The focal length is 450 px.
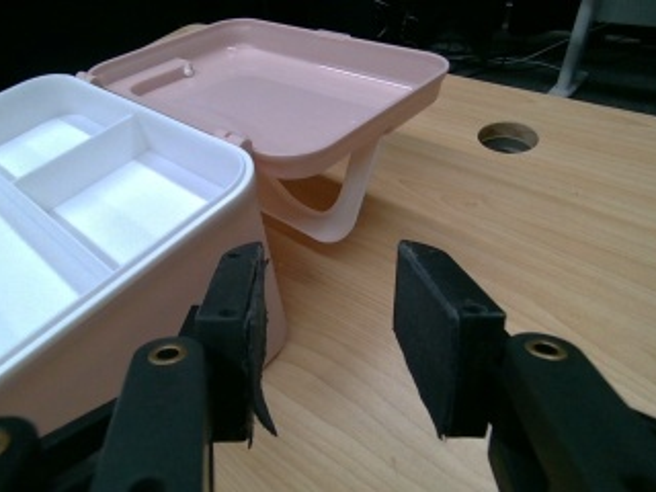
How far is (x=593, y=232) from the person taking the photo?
32.2 cm

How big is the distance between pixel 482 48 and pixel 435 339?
1986mm

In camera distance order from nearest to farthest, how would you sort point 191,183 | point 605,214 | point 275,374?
1. point 191,183
2. point 275,374
3. point 605,214

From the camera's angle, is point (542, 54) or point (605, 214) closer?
point (605, 214)

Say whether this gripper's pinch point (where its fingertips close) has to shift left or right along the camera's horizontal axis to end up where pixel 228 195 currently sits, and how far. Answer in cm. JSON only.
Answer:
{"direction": "left", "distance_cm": 4.1}

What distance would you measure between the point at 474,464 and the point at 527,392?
0.190 metres

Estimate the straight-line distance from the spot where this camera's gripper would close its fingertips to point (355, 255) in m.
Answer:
0.215

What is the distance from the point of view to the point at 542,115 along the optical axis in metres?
0.427

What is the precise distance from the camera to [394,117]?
264mm

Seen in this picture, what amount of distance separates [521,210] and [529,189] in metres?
0.027

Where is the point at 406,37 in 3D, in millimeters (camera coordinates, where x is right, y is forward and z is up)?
(331, 1912, 883)

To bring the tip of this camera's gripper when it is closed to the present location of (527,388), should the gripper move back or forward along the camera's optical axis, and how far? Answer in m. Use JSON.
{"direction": "back", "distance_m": 0.050}

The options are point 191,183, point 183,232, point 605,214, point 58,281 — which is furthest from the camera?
point 605,214

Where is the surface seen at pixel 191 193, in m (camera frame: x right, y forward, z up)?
(-0.068, 0.218, 0.026)

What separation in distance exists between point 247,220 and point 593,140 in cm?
33.7

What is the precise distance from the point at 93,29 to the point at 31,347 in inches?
37.36

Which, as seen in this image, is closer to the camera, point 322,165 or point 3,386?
point 3,386

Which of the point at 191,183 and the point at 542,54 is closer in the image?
the point at 191,183

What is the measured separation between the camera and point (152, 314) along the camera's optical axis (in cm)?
17.4

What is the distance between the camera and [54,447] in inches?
2.29

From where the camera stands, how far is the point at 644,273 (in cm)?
29.4

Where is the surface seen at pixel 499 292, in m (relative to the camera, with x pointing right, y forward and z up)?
(0.109, 0.295, -0.030)

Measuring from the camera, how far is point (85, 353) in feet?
0.509

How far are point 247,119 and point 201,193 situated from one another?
0.099 metres

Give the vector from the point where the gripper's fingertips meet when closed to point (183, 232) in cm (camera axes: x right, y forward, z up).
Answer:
(-5.6, 5.5, 1.2)

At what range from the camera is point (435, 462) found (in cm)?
22.7

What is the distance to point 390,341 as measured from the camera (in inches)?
10.89
